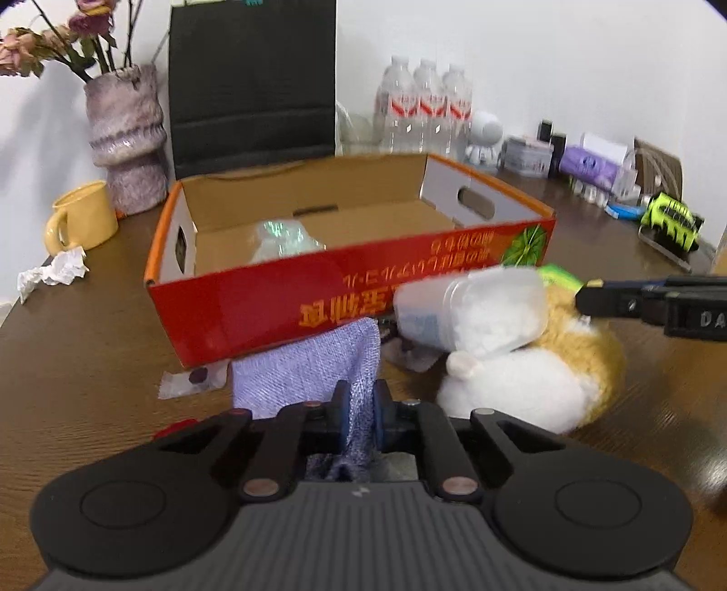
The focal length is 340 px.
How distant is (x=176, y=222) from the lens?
272 millimetres

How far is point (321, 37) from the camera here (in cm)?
38.7

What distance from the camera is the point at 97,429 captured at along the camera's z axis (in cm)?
16.1

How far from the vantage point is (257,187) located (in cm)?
37.3

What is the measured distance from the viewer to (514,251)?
27.0cm

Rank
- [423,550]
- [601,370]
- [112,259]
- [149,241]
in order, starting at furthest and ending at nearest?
[149,241], [112,259], [601,370], [423,550]

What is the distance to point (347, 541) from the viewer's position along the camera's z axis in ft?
0.147

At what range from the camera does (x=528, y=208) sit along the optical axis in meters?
0.301

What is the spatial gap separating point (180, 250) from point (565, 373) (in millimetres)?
302

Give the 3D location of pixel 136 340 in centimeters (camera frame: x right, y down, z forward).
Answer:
(-18.1, 2.9, 23.0)

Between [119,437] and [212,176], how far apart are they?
293 millimetres

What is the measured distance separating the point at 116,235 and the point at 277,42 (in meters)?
0.369

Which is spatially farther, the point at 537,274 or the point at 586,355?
the point at 537,274

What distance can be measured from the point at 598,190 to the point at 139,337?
805 mm

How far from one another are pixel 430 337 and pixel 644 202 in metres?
0.859

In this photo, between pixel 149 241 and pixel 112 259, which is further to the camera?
pixel 149 241

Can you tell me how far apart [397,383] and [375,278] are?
7.0 cm

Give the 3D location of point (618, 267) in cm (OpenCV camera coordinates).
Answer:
(34.2, -4.9, 35.7)

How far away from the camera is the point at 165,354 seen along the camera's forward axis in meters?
0.220

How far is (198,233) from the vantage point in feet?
1.222

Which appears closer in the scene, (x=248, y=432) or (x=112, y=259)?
(x=248, y=432)

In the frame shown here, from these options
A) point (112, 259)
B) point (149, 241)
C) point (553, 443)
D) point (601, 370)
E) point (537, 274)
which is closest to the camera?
point (553, 443)

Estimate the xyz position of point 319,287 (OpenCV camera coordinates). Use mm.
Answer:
(-27, -10, 213)
